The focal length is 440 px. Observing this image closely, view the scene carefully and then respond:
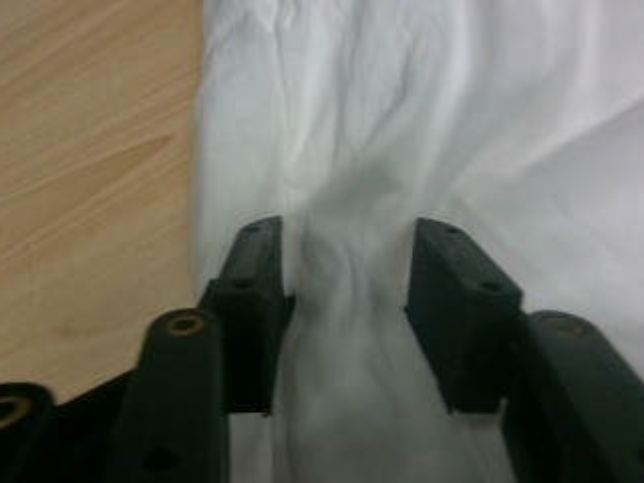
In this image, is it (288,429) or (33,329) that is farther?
(33,329)

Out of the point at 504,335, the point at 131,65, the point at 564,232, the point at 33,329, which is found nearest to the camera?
the point at 504,335

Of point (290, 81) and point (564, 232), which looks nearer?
point (564, 232)

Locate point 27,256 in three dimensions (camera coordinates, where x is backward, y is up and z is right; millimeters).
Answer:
(-149, -5, -104)

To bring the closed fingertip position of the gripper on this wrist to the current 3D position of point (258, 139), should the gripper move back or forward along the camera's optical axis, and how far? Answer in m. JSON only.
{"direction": "forward", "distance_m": 0.030}

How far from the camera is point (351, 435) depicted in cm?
9.5

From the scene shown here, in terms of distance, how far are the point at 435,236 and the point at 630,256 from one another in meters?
0.044

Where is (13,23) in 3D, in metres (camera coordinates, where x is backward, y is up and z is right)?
(-0.200, 0.103, -0.146)

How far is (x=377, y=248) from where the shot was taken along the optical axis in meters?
0.118

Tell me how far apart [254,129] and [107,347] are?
84 mm

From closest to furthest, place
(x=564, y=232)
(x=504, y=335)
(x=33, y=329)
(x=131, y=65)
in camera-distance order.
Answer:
(x=504, y=335), (x=564, y=232), (x=33, y=329), (x=131, y=65)

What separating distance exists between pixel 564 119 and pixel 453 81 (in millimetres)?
33

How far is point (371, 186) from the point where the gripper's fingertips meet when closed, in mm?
28

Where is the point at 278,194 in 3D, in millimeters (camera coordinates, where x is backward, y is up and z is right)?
(-134, 15, -13)

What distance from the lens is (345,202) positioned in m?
0.126

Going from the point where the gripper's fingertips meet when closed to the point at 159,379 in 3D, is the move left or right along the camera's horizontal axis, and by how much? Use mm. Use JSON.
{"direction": "left", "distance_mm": 28}

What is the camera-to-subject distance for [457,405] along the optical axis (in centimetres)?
8.3

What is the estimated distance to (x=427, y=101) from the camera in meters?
0.133

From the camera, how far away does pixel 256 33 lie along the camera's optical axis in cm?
16.4

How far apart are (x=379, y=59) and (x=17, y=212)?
0.465 feet

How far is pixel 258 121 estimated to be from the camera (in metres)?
0.147

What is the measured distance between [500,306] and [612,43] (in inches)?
3.74

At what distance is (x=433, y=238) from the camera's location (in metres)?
0.094

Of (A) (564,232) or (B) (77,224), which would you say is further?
(B) (77,224)

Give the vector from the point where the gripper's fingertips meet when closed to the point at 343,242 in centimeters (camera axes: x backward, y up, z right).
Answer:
(-0.6, 0.7, 0.0)

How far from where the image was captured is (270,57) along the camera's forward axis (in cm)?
16.0

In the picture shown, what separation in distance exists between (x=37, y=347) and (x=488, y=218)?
141 mm
